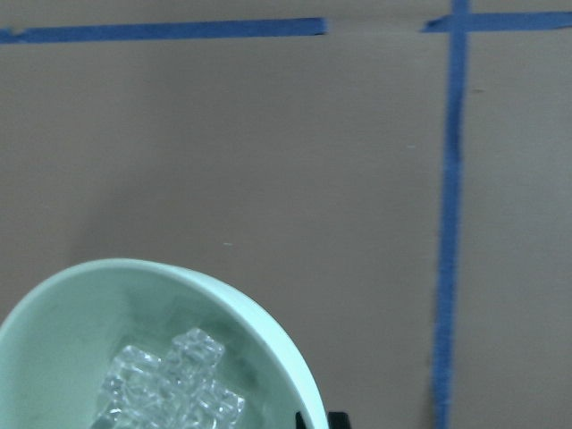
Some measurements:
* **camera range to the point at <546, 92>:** 218mm
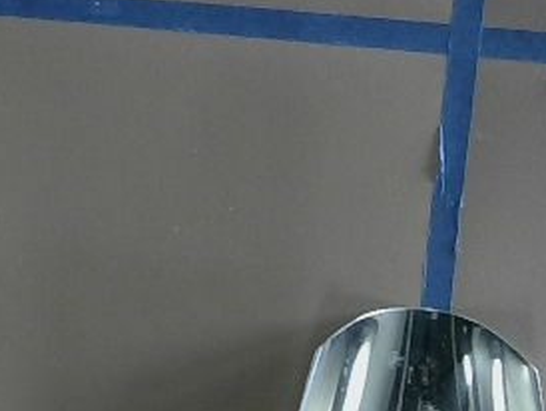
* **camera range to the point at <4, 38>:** 323mm
